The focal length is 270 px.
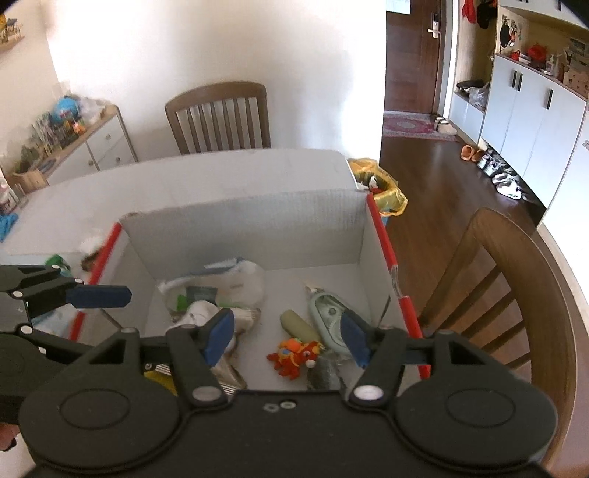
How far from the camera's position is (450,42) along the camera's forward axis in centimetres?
168.4

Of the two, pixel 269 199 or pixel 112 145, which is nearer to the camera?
pixel 269 199

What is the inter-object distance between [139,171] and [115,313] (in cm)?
44.7

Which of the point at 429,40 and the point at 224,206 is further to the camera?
the point at 429,40

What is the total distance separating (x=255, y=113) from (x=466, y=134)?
6.897 ft

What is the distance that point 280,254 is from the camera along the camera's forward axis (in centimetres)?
31.5

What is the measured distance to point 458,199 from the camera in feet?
5.059

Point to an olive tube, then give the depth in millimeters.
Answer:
(296, 325), 260 millimeters

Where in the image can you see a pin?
(198,313)

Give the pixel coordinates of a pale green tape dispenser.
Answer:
(329,320)

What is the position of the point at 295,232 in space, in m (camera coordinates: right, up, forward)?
(0.006, 0.020, 0.290)

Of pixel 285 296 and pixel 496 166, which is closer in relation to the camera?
pixel 285 296

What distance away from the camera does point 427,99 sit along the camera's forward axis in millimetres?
2306

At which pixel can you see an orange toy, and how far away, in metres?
(296, 355), 0.236 metres

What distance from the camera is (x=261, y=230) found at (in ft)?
0.942

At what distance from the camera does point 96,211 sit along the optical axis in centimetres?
48.0

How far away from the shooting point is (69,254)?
1.256 feet

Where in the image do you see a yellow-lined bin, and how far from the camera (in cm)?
(380, 191), 119.8 cm

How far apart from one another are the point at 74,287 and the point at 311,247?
0.784ft

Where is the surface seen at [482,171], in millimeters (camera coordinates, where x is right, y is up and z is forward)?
(1567, 647, 1748)

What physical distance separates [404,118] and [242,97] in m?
2.020

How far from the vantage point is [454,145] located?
6.724 feet
